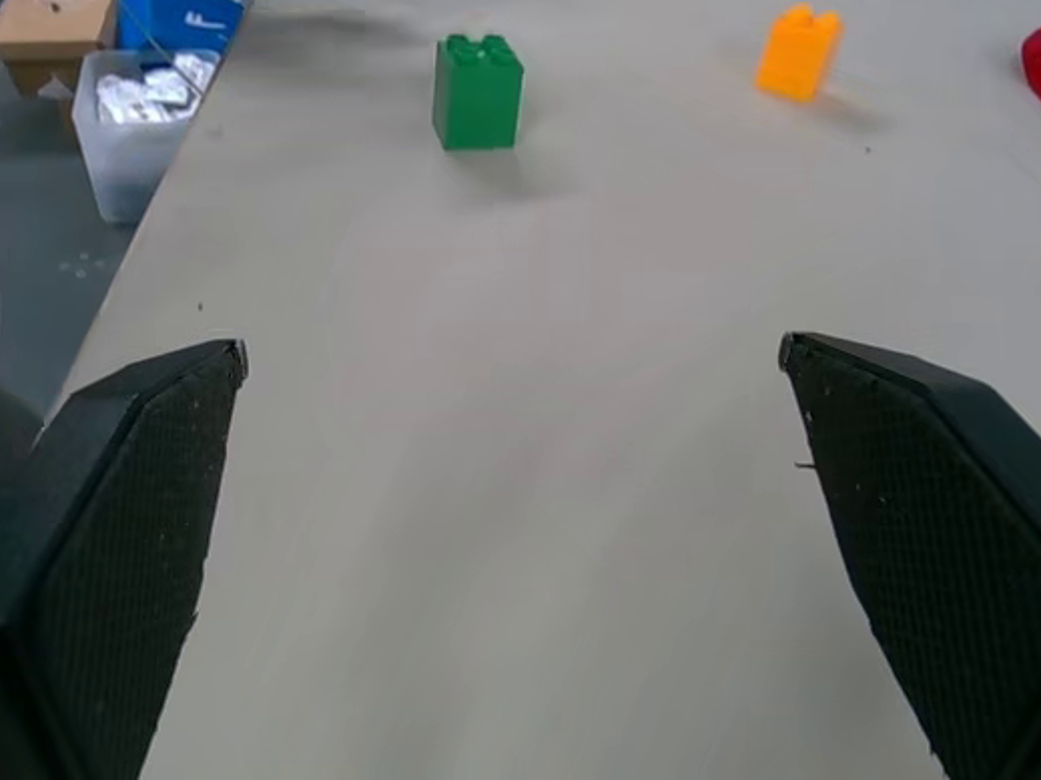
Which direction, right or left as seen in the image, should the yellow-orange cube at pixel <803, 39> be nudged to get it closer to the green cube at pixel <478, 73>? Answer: Left.
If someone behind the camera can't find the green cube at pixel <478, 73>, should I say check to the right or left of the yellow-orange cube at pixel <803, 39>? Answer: Left.
